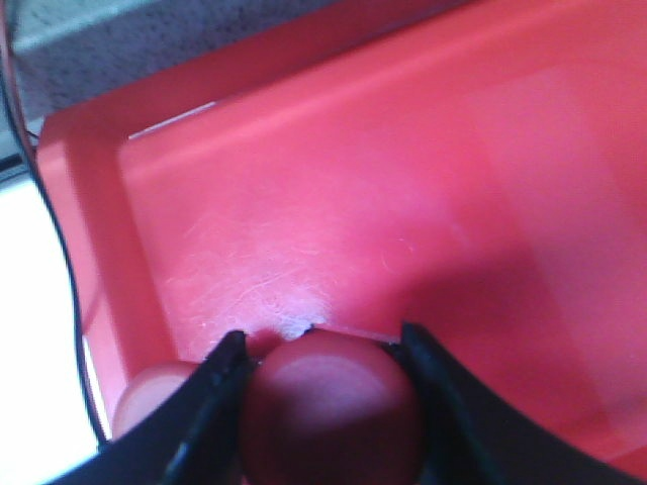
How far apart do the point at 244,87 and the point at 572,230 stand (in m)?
0.17

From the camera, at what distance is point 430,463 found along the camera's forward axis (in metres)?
0.09

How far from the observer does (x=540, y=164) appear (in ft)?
0.76

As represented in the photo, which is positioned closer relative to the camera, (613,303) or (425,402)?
(425,402)

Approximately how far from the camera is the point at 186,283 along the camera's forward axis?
23.7 centimetres

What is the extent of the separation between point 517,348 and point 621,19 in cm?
16.5

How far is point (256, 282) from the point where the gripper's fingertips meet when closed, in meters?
0.12

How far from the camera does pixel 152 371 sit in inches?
6.18

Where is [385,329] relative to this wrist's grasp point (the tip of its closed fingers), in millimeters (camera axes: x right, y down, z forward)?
(26, 13, 107)

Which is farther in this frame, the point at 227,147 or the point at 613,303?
the point at 227,147

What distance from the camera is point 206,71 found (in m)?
0.23

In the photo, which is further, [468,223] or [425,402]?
[468,223]

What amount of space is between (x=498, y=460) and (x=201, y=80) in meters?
0.21

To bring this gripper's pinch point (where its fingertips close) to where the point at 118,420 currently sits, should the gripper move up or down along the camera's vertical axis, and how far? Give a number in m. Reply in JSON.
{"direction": "down", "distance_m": 0.026}

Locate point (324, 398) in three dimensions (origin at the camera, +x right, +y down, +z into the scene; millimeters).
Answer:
(1, 31, 93)

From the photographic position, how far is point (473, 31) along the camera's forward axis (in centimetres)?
24.6

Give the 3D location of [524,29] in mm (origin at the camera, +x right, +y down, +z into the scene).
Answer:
(99, -98, 244)

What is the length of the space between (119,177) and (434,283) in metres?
0.16

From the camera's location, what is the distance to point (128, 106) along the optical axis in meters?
0.23

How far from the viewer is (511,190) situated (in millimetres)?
230

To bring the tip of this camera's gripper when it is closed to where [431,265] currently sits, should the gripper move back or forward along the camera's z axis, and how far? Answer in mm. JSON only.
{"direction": "forward", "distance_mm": 111}

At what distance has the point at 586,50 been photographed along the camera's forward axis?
0.786ft

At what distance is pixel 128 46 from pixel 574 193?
195mm

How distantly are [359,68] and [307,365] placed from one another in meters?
0.19

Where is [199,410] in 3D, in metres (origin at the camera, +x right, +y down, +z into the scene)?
(-0.019, 0.029, 0.080)
